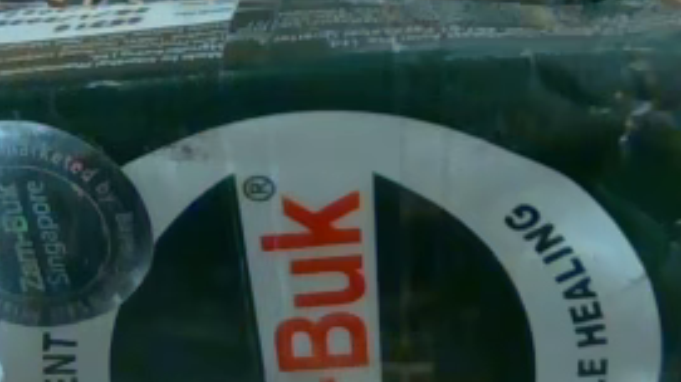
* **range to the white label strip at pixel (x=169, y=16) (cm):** 7
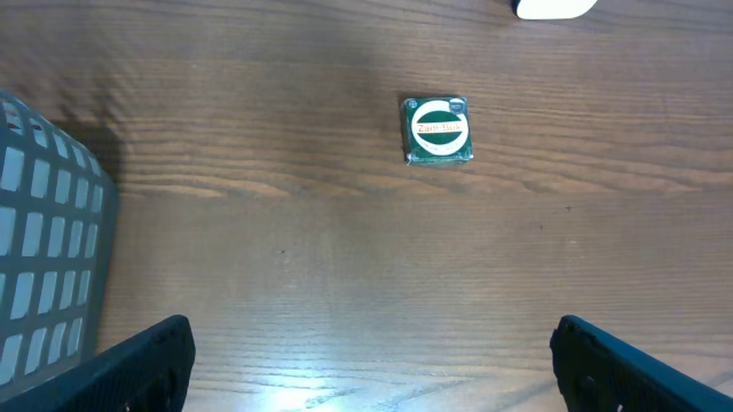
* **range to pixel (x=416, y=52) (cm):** 41
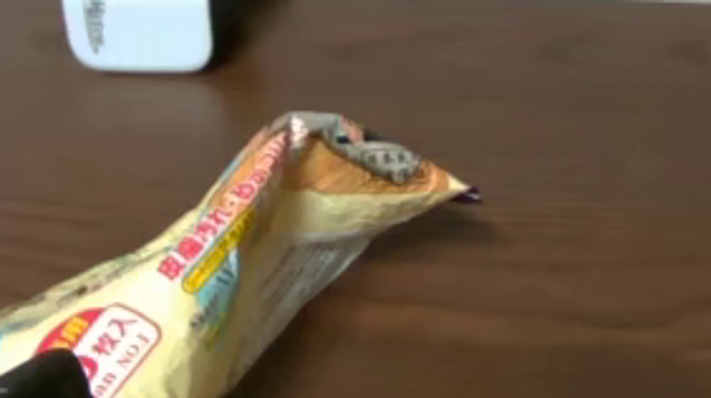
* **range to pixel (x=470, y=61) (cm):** 51
